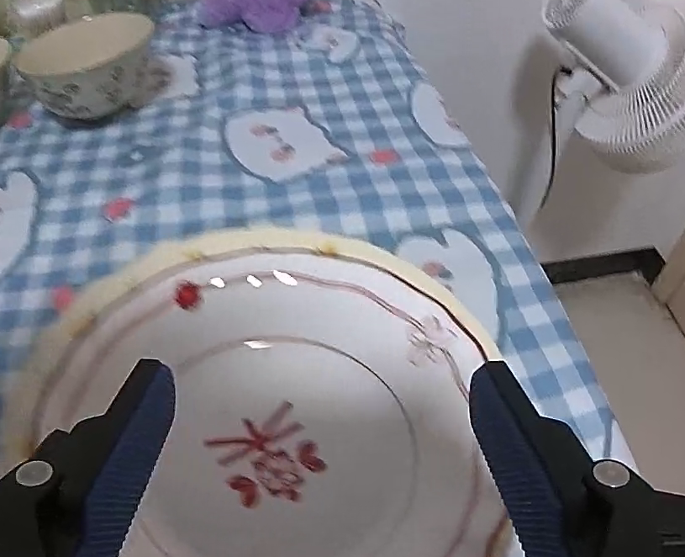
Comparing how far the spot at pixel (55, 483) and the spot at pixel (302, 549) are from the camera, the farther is the spot at pixel (302, 549).
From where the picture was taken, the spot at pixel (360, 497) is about 7.4 in away.
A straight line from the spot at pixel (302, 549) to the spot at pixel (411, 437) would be 2.4 in long.
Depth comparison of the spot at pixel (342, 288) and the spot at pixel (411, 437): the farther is the spot at pixel (342, 288).
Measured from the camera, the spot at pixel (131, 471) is 3.5 in away.
